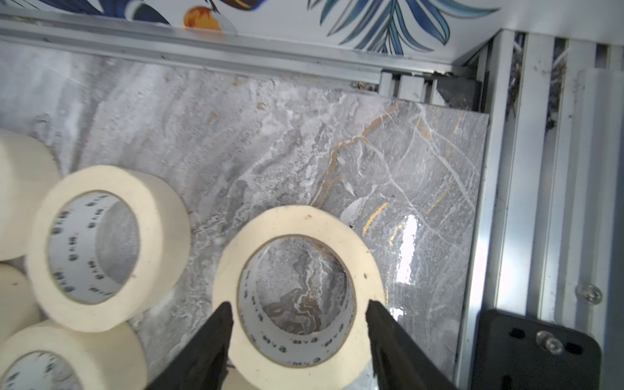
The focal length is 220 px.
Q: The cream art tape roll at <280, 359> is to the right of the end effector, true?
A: Nope
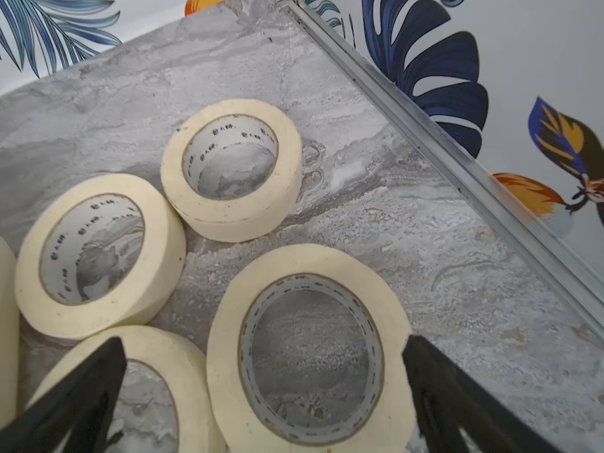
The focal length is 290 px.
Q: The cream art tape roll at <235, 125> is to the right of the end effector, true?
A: Nope
